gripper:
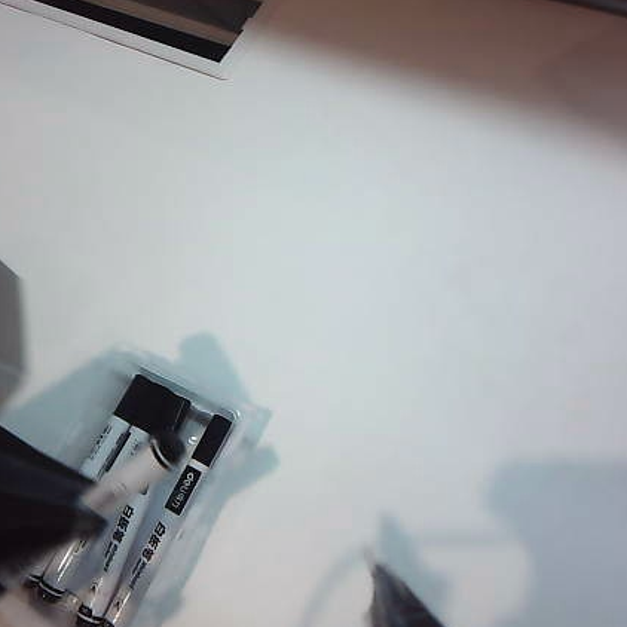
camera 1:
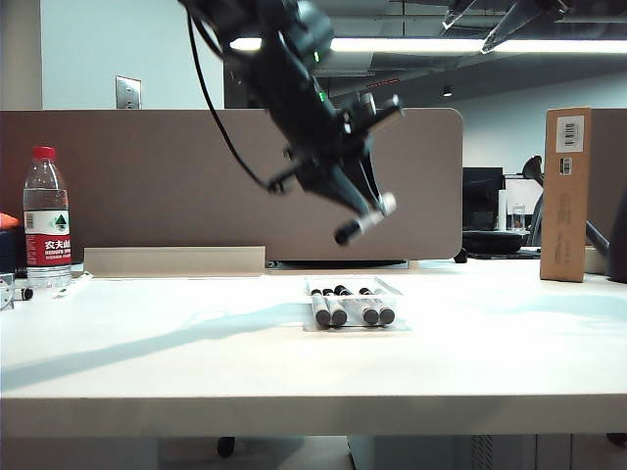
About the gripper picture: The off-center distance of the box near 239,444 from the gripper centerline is 17 millimeters right.
